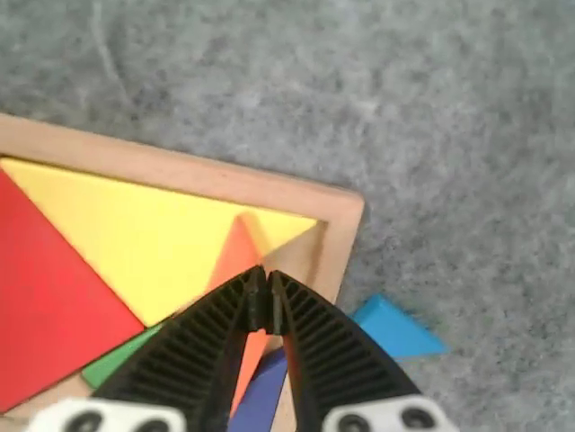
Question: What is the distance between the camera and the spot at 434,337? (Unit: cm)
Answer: 15.6

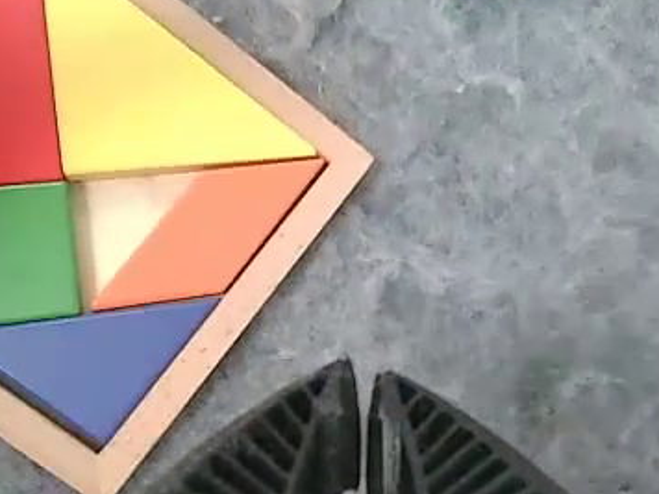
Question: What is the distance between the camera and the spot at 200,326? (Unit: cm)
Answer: 24.4

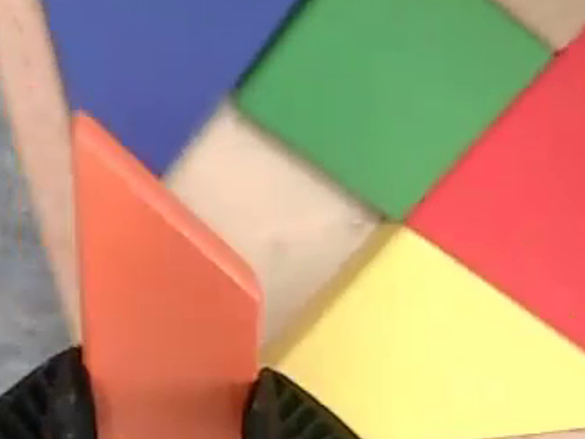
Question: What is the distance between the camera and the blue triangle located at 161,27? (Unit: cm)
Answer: 13.4

